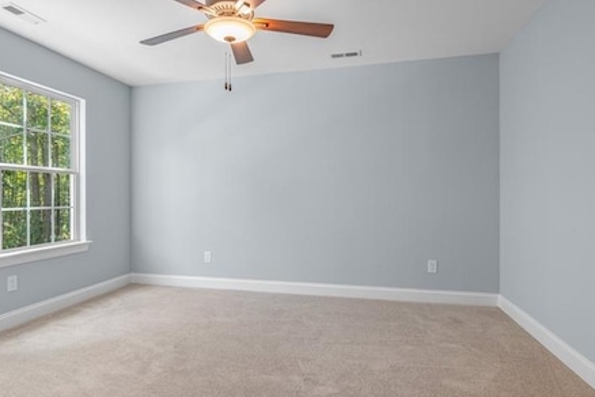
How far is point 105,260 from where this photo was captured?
446 cm

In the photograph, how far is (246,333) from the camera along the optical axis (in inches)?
126

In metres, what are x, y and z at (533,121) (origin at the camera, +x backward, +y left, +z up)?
(-3.36, -1.95, 0.64)

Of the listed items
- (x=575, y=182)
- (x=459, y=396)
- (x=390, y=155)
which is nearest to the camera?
(x=459, y=396)

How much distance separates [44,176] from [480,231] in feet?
15.0

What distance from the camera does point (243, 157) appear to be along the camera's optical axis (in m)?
4.70

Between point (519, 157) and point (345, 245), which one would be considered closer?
point (519, 157)

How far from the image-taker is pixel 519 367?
8.77 feet

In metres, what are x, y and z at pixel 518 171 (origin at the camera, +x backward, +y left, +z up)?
(-3.69, -2.01, 0.24)

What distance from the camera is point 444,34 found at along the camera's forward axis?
143 inches

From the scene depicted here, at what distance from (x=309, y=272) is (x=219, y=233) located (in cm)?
122

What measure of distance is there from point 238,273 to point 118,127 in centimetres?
241

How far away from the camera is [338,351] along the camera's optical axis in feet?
9.44

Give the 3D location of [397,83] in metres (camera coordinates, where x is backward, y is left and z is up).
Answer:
(-4.35, -1.09, 1.27)

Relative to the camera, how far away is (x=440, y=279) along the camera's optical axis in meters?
4.26

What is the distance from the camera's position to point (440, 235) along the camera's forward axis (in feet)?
14.0

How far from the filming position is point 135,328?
10.6ft

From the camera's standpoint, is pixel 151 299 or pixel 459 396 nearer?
pixel 459 396

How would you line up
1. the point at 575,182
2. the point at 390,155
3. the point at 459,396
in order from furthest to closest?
the point at 390,155 → the point at 575,182 → the point at 459,396

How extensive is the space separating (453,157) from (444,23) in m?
1.41

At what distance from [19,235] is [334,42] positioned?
352 cm

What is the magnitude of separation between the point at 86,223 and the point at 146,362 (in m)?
2.25

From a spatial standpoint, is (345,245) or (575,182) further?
(345,245)
